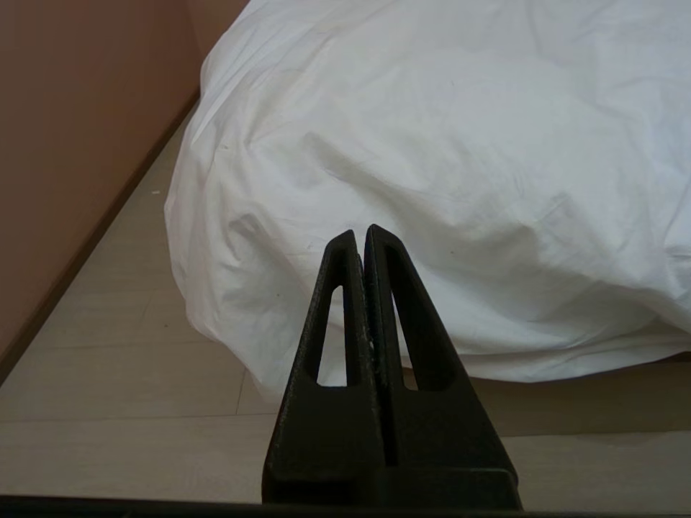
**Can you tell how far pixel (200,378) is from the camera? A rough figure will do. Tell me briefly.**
Looks like 0.99 m.

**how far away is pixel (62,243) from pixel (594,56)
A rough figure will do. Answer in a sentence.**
My estimate is 1.34 m.

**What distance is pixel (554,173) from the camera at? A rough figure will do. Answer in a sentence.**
It's 0.41 m away.

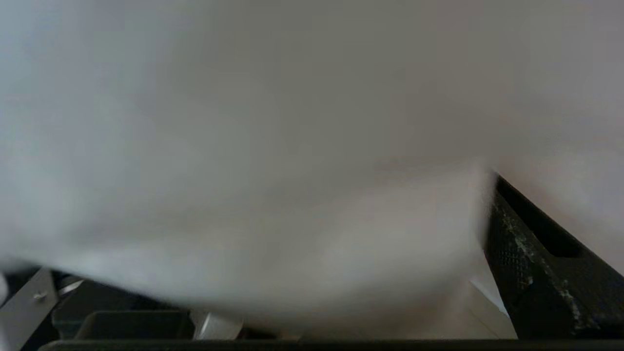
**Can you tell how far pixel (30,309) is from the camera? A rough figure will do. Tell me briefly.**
Looks like 0.30 m.

